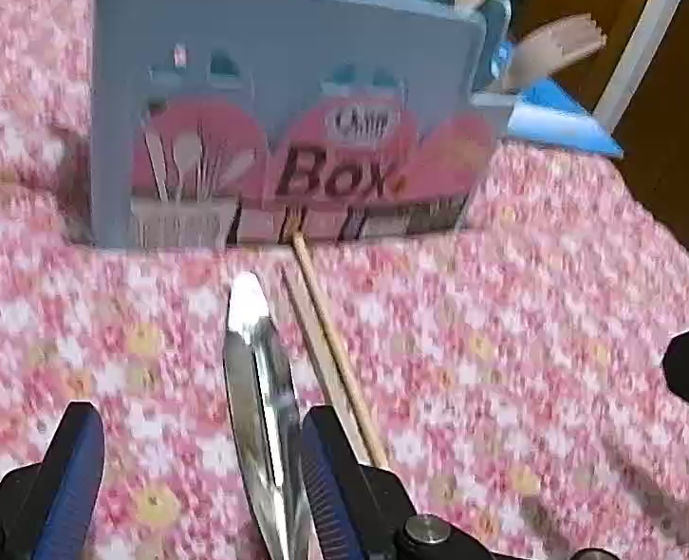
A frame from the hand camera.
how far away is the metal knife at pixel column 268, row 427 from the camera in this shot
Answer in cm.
18.5 cm.

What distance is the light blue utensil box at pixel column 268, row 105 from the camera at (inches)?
7.8 in.

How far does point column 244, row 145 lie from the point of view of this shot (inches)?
8.2 in.

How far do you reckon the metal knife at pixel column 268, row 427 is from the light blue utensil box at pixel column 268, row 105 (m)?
0.110 m.

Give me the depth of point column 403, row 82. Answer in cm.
21.3 cm.

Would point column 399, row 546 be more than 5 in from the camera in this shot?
No.

